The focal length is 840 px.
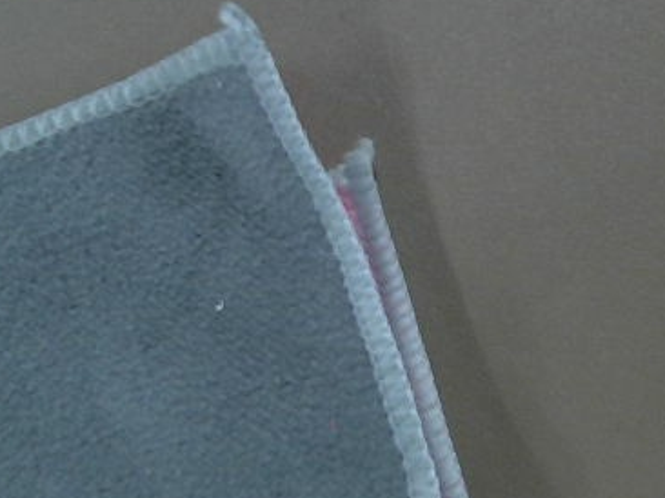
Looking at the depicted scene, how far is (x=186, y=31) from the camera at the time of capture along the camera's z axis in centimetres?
17.5

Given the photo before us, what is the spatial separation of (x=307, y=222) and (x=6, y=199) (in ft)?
0.213

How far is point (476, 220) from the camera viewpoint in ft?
0.544

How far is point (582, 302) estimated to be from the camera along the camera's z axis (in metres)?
0.163

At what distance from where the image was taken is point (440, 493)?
16.4 centimetres

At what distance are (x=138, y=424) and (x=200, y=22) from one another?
8.4 centimetres

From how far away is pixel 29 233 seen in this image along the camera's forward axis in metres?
0.177

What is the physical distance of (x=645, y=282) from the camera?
160mm

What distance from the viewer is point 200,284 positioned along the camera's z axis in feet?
0.556

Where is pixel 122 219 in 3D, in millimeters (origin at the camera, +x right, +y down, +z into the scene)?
(-43, -6, 172)

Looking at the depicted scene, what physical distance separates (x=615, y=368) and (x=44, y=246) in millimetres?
118

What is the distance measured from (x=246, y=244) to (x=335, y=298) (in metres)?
0.021

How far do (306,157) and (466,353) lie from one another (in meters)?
0.051

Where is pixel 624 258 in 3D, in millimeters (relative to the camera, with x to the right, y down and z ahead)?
(56, 2, 161)

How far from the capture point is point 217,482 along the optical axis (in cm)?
17.1

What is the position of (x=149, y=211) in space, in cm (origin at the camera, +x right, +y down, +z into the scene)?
(-3.7, -0.8, 17.1)

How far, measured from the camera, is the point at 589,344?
163 millimetres
